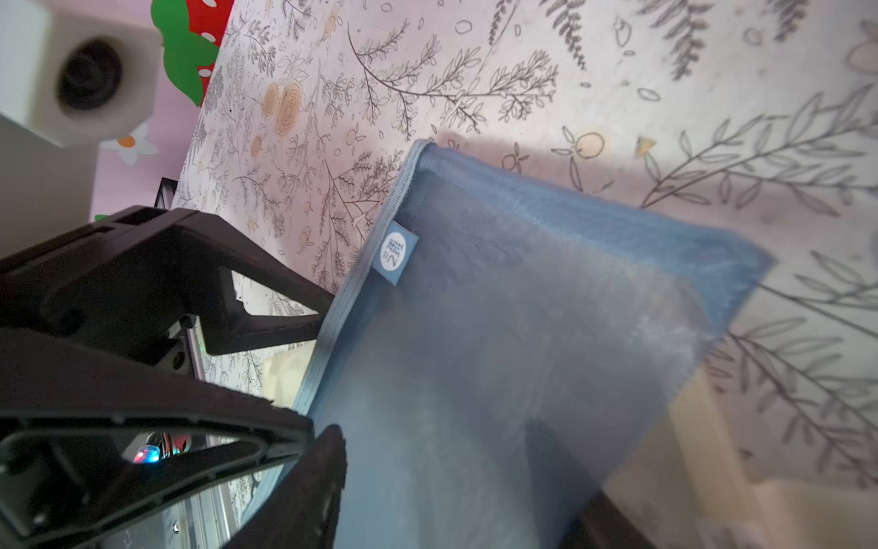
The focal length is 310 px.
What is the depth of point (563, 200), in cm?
10.1
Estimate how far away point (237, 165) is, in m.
0.299
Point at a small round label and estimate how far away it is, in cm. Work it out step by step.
Pixel: (396, 252)
Edges: (390, 271), (395, 232)
Apparent span = √((395 − 390)² + (271 − 232)²) = 39 px
Actual span ≈ 1.7 cm
Depth = focal length × actual span ÷ apparent span = 310 × 1.7 ÷ 39 = 13.5 cm
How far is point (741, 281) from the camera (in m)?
0.074
